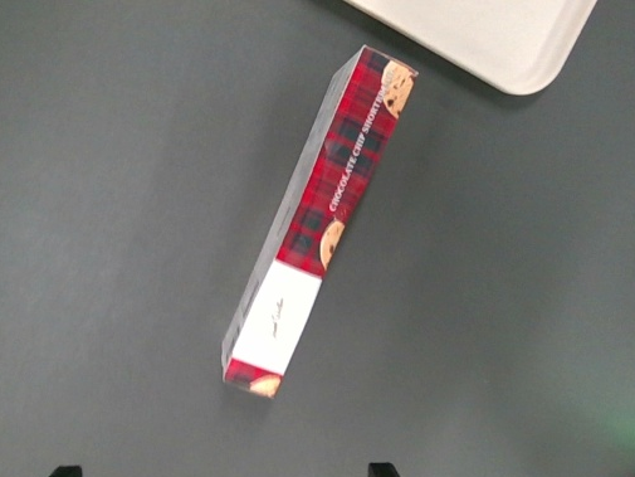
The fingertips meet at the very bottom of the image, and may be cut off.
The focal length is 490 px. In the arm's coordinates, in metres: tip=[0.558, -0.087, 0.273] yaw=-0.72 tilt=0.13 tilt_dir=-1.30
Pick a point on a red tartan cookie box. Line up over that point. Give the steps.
Red tartan cookie box: at (370, 88)
Where the gripper would land: (207, 292)
Offset right in the picture ≈ 0.108 m
Offset up in the picture ≈ 0.153 m
Picture right, in the arm's axes = (cos(yaw), sin(yaw)) = (cos(-0.72), sin(-0.72)) = (0.752, -0.659)
Picture up, in the arm's axes = (-sin(yaw), cos(yaw)) = (0.659, 0.752)
Move = offset right × picture right + offset up × picture up = 0.108 × (0.752, -0.659) + 0.153 × (0.659, 0.752) = (0.182, 0.044) m
Target = tip + move = (0.558, -0.087) + (0.182, 0.044) = (0.740, -0.043) m
Length of the move = √(0.182² + 0.044²) = 0.187 m
Already lined up (within 0.02 m)? 0.187 ≥ 0.02, so no
